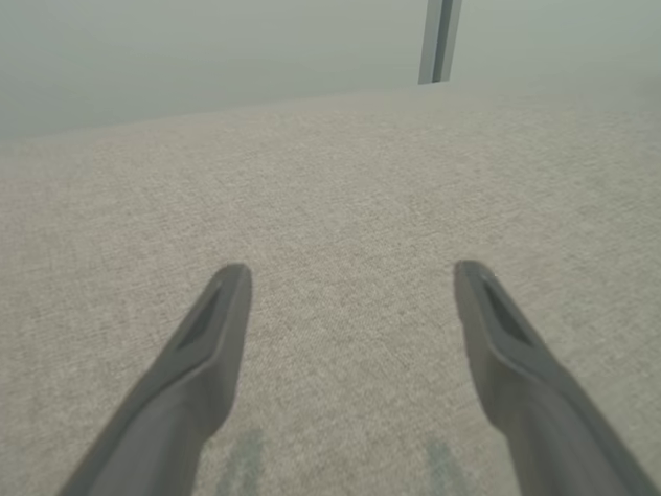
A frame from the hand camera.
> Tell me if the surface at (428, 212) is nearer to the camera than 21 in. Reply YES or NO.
YES.
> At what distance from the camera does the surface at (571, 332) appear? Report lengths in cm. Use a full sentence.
From the lens, the surface at (571, 332) is about 16.3 cm away.
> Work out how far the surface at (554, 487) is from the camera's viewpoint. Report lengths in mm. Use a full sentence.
In this image, the depth of the surface at (554, 487) is roughly 62 mm.
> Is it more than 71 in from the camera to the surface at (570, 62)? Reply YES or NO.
NO.
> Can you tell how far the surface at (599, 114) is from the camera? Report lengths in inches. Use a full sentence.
The surface at (599, 114) lies at roughly 13.5 in from the camera.
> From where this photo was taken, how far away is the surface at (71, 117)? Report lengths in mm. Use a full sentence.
From the lens, the surface at (71, 117) is about 595 mm away.
